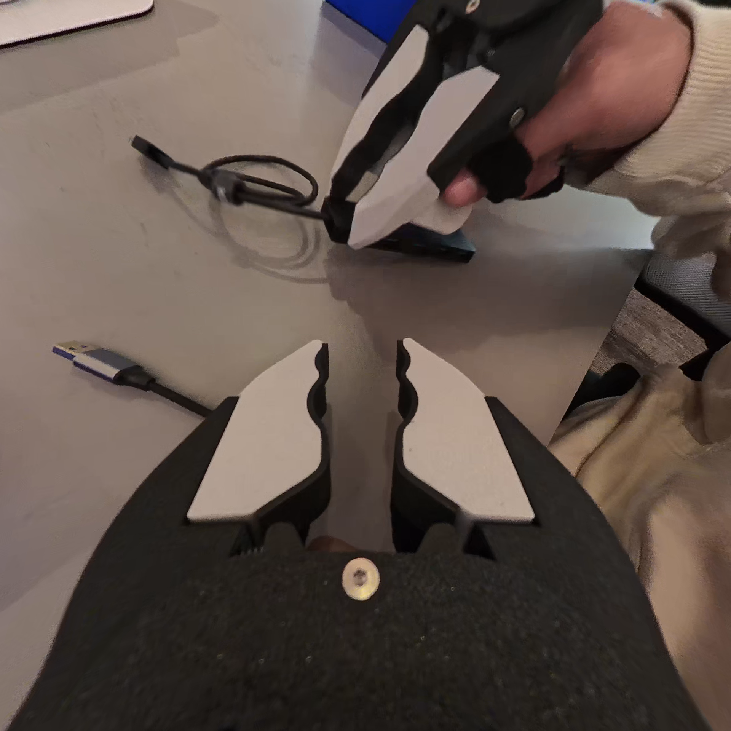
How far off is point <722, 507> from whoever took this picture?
19 centimetres
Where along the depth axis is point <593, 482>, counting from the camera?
27 centimetres
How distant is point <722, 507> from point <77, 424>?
36 centimetres
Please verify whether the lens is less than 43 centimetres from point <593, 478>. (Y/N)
Y
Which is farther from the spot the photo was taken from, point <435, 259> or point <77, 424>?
point <435, 259>
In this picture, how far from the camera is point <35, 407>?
15 centimetres
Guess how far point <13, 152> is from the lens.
20 centimetres
